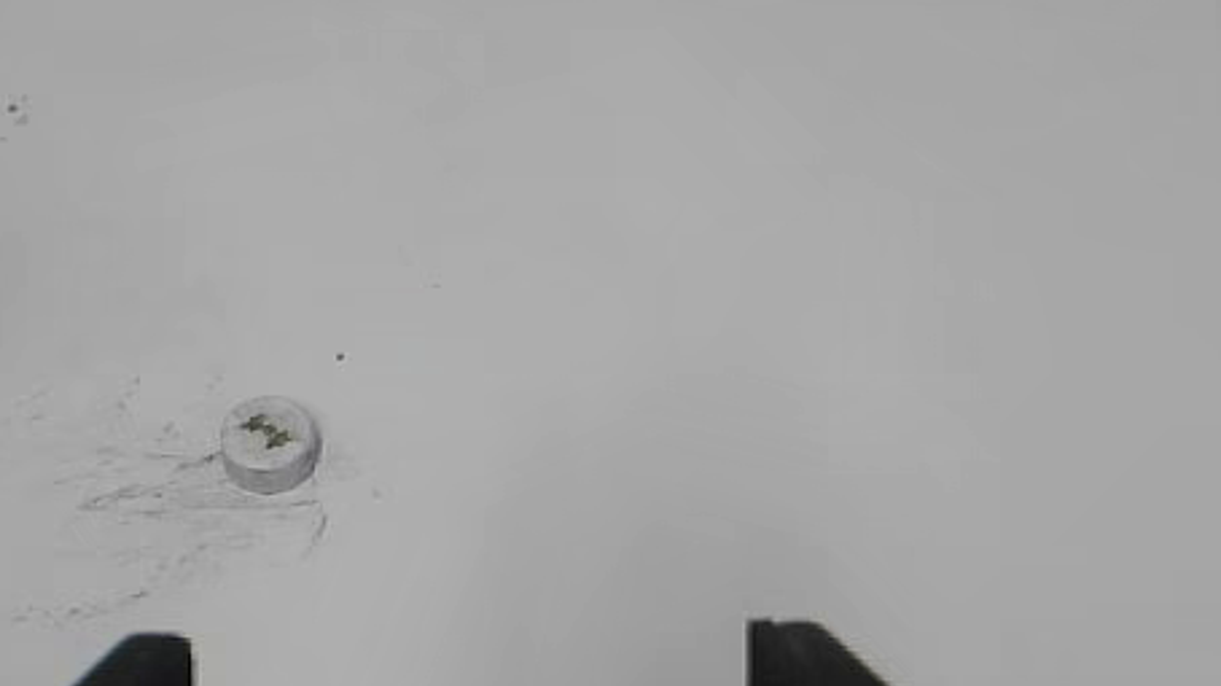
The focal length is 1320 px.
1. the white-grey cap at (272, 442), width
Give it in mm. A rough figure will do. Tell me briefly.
Maybe 29 millimeters.
